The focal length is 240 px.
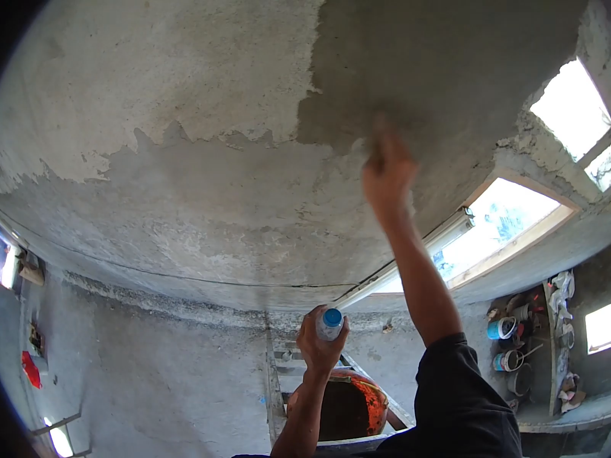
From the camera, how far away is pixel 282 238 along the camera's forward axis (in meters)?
0.747

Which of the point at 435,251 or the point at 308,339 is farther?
the point at 435,251

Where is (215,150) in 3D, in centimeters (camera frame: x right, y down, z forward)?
(-17.8, -15.2, 42.1)

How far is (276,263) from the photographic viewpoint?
0.937 metres

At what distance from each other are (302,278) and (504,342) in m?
3.012

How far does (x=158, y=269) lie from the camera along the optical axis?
1.086m

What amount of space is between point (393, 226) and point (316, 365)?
0.908 ft

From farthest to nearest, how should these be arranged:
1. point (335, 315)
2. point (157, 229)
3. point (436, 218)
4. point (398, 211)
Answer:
point (157, 229) → point (436, 218) → point (335, 315) → point (398, 211)

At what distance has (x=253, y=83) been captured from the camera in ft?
0.983

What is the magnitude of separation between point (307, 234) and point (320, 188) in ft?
0.749

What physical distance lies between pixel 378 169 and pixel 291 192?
0.289 meters

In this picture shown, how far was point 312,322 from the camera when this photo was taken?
1.306ft

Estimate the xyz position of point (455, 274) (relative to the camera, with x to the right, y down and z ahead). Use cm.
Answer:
(117.6, 36.6, 156.5)

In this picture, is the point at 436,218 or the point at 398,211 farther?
the point at 436,218

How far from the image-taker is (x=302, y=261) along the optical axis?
2.991 ft

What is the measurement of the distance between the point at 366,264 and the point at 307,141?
682 millimetres

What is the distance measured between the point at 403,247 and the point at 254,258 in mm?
675

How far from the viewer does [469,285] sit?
131.2cm

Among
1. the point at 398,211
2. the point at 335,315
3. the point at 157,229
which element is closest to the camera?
the point at 398,211

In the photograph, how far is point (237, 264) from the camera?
94.8cm

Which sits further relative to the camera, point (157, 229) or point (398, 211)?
point (157, 229)

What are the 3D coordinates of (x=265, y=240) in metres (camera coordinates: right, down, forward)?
(-0.129, 0.037, 0.759)

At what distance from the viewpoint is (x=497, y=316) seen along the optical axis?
214.8cm
